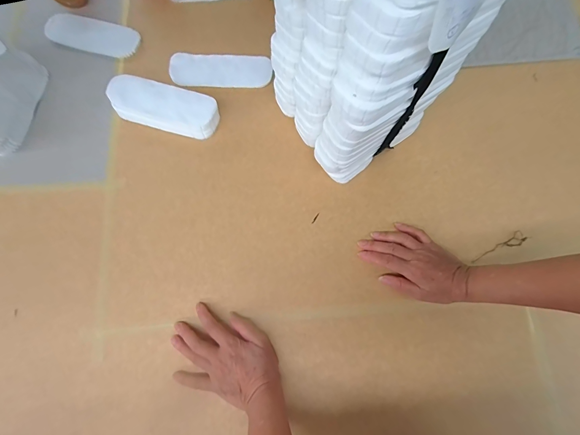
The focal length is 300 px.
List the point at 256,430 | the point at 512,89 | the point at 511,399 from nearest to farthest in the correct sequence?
the point at 256,430 → the point at 511,399 → the point at 512,89

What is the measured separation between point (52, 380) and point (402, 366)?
0.51 m

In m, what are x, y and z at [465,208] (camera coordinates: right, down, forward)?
(0.293, -0.014, 0.497)

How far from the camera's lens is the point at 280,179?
1.718 feet

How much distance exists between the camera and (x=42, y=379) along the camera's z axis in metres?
0.43

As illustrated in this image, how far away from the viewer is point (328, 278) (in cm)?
47.5

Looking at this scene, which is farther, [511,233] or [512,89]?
[512,89]

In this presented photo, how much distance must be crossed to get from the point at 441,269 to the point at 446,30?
0.30 m

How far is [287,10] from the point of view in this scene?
0.37 m

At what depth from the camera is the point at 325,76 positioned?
1.240 ft

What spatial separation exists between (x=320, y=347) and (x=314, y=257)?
135 mm

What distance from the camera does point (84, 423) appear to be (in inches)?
16.30

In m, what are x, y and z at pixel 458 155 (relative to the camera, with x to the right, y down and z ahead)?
(0.300, -0.109, 0.534)

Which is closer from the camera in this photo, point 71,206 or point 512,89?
point 71,206

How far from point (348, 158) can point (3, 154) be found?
1.930ft

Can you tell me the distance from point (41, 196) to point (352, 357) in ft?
1.87

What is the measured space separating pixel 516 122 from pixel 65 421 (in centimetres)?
86.7

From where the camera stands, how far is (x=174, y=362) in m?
0.44

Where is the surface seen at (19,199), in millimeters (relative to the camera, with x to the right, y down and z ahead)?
(-445, -28, 502)

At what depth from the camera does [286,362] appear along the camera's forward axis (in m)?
0.44

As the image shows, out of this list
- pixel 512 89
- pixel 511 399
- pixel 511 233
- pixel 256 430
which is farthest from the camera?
pixel 512 89

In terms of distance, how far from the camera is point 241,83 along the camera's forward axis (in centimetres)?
56.9

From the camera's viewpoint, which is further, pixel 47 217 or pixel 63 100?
pixel 63 100
